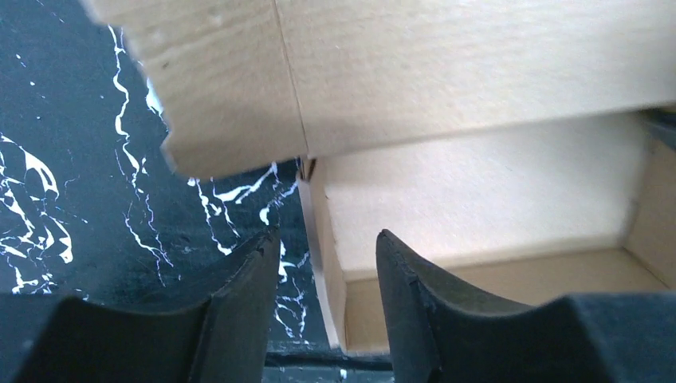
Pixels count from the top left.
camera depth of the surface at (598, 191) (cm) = 19.7
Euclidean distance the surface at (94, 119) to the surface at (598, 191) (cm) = 28.1
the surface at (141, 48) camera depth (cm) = 8.3
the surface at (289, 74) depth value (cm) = 9.8
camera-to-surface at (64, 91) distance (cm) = 17.0
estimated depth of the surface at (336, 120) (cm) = 10.6
